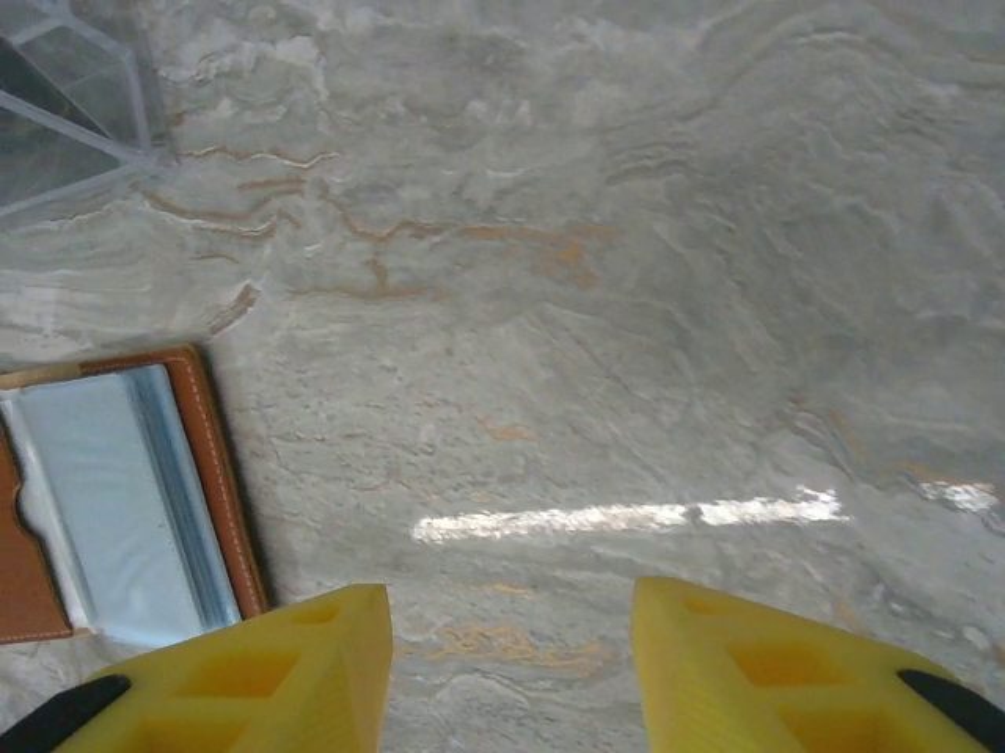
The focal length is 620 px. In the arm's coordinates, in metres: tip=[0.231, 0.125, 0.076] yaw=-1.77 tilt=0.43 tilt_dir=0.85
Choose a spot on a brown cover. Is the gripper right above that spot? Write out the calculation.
Brown cover: at (33, 615)
Spot straight below the gripper: (607, 462)
Error right in the picture ≈ -0.219 m
Error up in the picture ≈ -0.085 m
Picture right, in the arm's axes = (cos(yaw), sin(yaw)) = (cos(-1.77), sin(-1.77)) = (-0.198, -0.980)
Picture up, in the arm's axes = (-sin(yaw), cos(yaw)) = (0.980, -0.198)
Move = error right × picture right + error up × picture up = -0.219 × (-0.198, -0.980) + (-0.085) × (0.980, -0.198) = (-0.040, 0.231) m
Target = tip + move = (0.231, 0.125) + (-0.040, 0.231) = (0.191, 0.356) m
Length of the move = √((-0.040)² + 0.231²) = 0.234 m
Lined up (within 0.02 m)? 0.234 ≥ 0.02, so no
